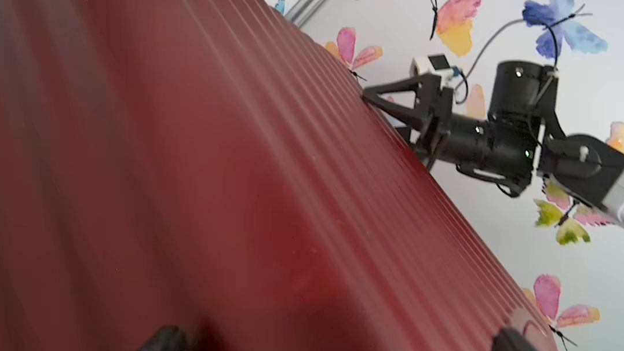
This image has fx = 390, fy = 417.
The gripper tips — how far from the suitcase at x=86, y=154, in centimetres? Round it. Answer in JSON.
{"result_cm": 9}
